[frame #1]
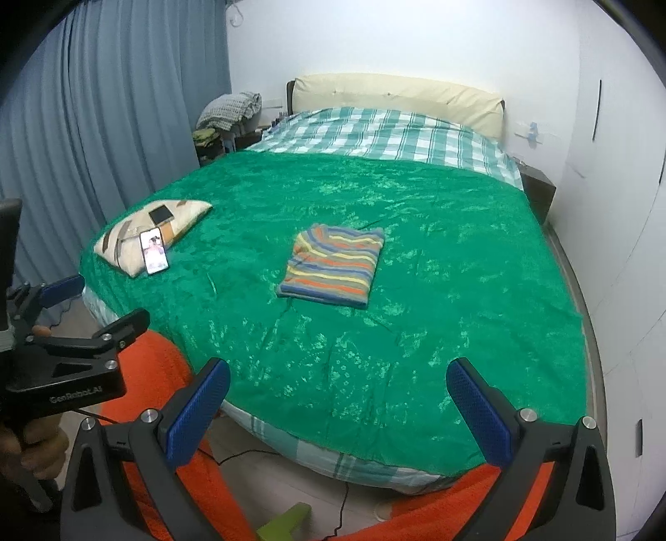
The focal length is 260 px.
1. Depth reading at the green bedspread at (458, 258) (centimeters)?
About 58.4 centimetres.
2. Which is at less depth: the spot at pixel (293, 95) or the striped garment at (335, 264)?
The striped garment at (335, 264).
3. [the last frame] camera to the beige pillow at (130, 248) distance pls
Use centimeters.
About 60.0 centimetres.
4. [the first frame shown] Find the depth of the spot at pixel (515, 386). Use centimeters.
About 34.5 centimetres.
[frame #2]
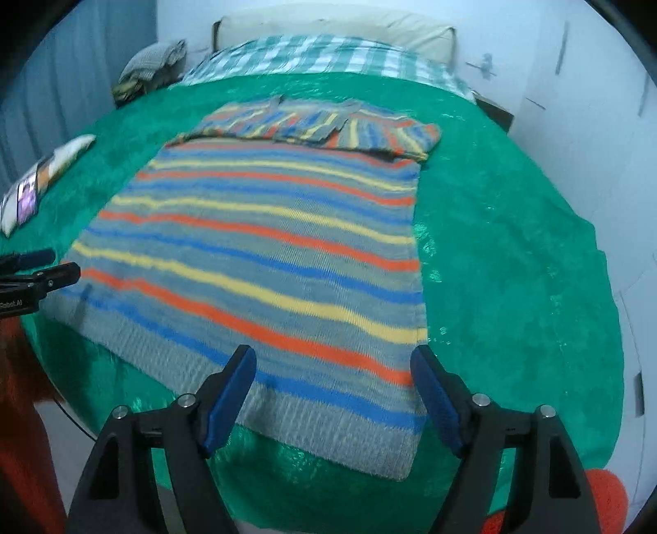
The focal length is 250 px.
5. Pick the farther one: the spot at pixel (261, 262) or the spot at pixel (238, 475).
The spot at pixel (261, 262).
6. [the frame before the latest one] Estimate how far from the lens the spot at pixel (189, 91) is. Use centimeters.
About 156.8 centimetres.
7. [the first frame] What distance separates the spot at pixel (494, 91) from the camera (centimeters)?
About 119.3 centimetres.
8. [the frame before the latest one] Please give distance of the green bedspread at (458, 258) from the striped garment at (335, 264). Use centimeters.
About 30.8 centimetres.
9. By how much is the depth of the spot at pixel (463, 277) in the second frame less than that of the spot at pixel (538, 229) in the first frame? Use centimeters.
50.2 centimetres.
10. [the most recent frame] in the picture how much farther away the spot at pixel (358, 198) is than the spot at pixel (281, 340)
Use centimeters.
About 8.5 centimetres.
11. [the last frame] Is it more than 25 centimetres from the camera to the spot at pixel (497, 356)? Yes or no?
No.
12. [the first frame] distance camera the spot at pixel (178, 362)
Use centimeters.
About 39.7 centimetres.
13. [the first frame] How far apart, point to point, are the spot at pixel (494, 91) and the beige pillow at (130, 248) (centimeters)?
About 230.2 centimetres.
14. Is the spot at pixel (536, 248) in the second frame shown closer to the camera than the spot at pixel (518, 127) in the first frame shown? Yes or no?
Yes.
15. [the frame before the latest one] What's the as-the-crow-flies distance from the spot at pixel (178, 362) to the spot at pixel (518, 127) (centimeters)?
About 238.9 centimetres.
